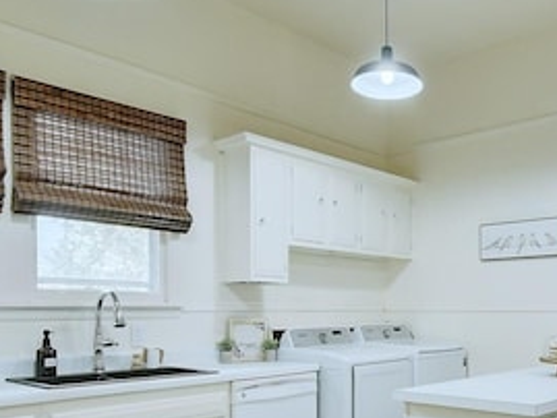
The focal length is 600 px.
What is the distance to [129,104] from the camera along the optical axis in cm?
372

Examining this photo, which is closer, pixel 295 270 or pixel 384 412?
pixel 384 412

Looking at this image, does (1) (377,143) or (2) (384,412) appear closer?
(2) (384,412)

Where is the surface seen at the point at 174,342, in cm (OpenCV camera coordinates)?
(-58, 80, 363)

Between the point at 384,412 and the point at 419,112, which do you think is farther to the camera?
the point at 419,112

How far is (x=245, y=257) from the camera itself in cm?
377

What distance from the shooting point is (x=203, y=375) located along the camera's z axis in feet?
10.0

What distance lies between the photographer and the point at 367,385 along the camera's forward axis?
3.48 meters

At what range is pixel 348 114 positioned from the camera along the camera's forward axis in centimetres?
489

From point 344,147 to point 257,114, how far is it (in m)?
0.85

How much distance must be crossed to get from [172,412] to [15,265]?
1024 mm

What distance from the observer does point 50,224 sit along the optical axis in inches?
132

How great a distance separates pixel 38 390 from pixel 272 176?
1.86m

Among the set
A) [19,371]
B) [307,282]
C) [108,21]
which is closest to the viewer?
[19,371]

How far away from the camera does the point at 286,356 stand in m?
3.80

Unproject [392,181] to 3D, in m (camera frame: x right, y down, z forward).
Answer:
(0.90, -0.21, 4.66)

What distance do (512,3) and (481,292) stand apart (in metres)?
1.97

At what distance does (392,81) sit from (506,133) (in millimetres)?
1535

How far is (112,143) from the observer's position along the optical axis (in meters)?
3.59

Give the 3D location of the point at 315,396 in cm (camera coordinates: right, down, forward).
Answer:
(22, 112, 348)

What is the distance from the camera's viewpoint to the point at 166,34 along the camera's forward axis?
3.92 m

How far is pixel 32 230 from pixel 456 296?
2.82m

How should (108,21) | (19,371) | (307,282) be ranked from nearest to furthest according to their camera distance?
(19,371), (108,21), (307,282)
